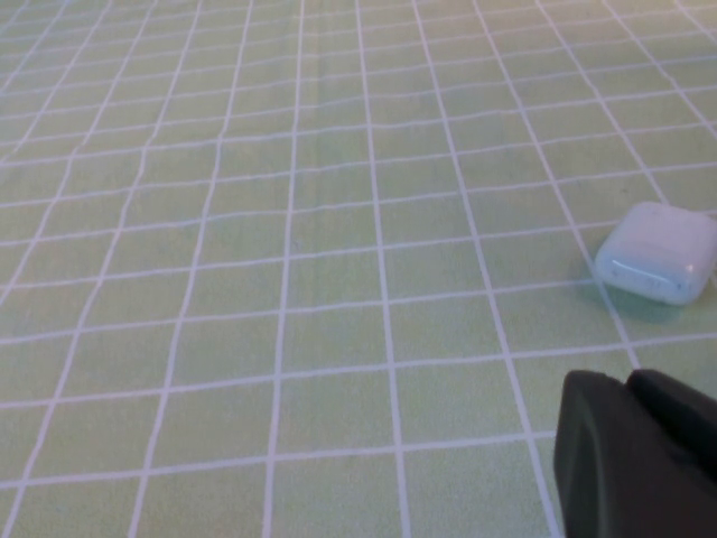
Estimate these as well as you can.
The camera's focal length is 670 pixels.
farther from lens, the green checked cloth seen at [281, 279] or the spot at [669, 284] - the green checked cloth seen at [281, 279]
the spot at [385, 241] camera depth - 34.6 cm
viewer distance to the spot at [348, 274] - 33.1 cm
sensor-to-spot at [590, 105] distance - 41.9 cm
